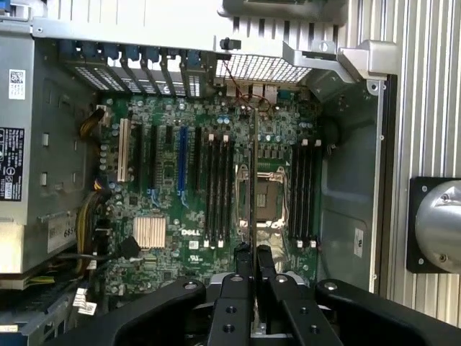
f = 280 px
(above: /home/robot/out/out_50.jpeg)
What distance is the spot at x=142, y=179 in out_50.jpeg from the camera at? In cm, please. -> 39.9 cm.
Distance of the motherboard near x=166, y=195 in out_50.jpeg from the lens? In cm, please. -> 40.6 cm.
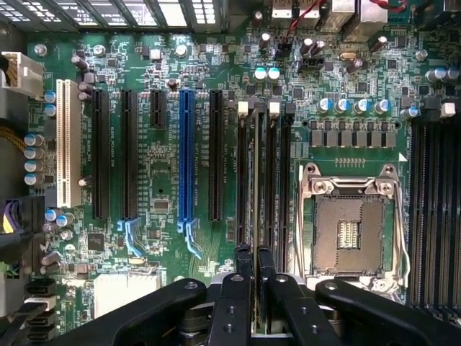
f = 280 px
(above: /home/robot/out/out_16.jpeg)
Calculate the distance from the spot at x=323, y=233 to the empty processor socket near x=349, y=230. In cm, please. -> 1.8 cm.
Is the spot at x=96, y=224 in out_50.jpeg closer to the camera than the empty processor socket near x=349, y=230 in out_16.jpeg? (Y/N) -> N.
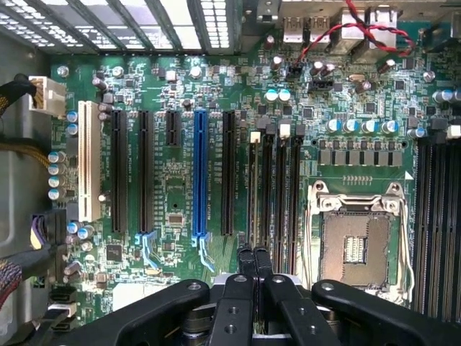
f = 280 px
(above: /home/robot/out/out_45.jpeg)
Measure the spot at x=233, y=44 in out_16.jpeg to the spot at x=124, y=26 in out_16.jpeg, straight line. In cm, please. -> 7.6 cm.
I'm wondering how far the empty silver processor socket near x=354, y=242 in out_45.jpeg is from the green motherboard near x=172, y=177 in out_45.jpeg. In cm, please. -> 14.5 cm.
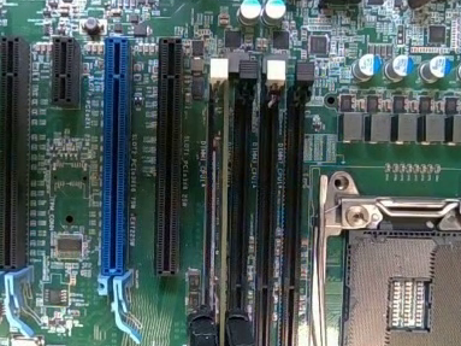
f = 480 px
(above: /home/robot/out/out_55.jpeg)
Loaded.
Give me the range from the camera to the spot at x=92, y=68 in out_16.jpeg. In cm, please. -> 20.0 cm.
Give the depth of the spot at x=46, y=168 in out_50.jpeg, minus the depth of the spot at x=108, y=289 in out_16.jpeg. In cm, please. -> 8.0 cm.
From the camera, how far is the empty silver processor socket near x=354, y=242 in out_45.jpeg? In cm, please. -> 21.1 cm.
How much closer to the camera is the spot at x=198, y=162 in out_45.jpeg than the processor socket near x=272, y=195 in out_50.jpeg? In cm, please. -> 21.6 cm.
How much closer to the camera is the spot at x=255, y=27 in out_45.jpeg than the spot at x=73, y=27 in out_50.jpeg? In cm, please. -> 4.6 cm.
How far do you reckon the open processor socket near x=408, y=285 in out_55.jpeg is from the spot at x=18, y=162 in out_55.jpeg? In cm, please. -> 16.1 cm.
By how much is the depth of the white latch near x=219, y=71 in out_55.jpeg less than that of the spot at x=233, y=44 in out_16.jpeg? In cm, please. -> 2.9 cm.
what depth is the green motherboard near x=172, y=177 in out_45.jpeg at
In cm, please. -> 21.4 cm.
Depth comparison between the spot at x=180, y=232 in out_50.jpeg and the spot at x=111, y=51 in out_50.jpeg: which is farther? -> The spot at x=180, y=232 in out_50.jpeg.
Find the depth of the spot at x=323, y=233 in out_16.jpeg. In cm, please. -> 20.2 cm.
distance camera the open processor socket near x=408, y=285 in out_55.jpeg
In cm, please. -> 19.2 cm.
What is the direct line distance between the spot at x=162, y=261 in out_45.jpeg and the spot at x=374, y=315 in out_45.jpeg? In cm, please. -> 16.3 cm.
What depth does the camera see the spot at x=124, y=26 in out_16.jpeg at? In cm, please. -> 19.3 cm.
